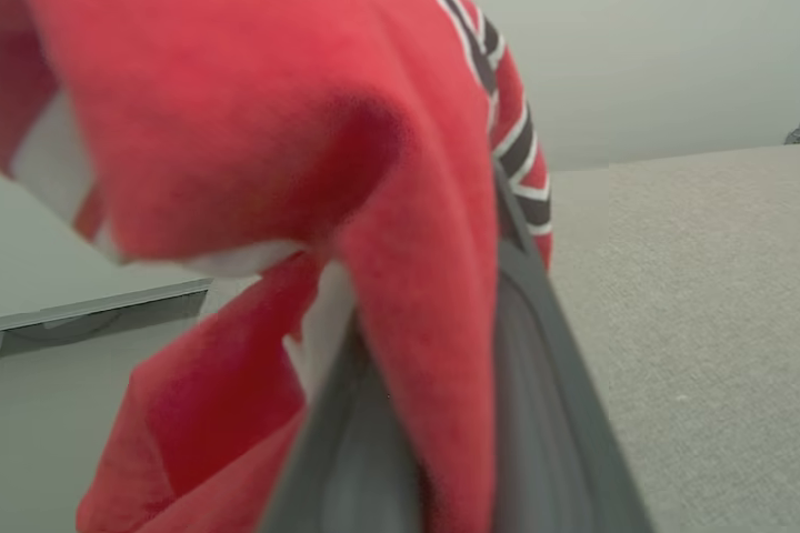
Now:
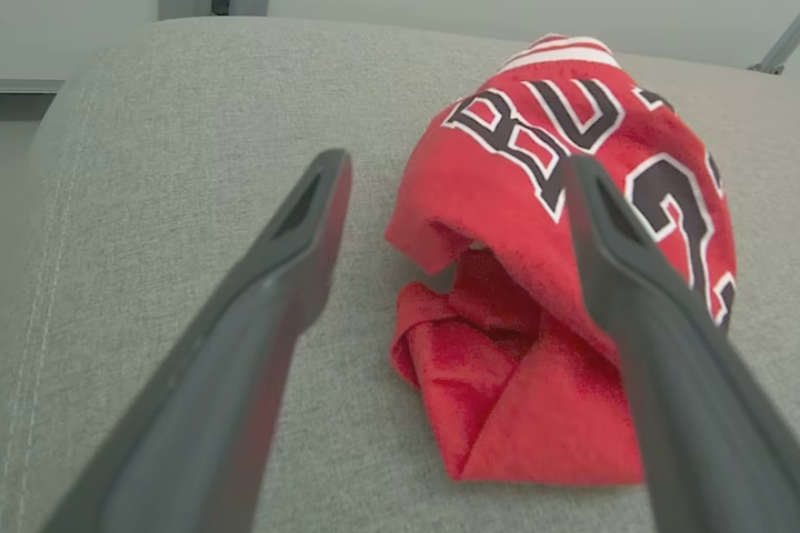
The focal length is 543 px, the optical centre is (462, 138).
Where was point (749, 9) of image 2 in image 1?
[769, 83]
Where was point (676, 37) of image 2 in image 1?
[707, 124]
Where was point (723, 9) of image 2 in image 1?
[745, 89]
